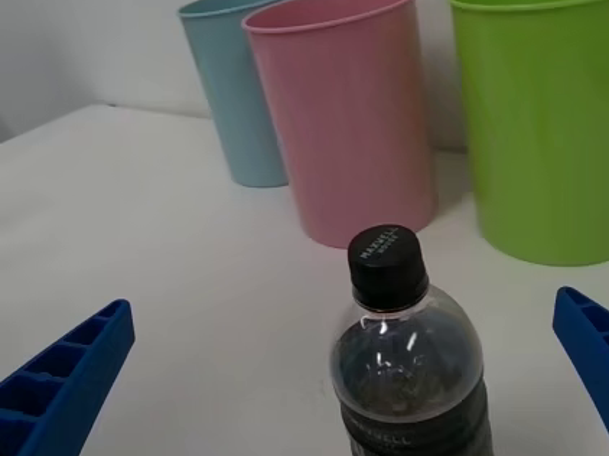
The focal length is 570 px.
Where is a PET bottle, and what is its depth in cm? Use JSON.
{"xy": [416, 404], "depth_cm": 22.6}
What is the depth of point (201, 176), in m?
0.768
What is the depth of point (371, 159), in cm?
50.5
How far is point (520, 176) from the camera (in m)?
0.450
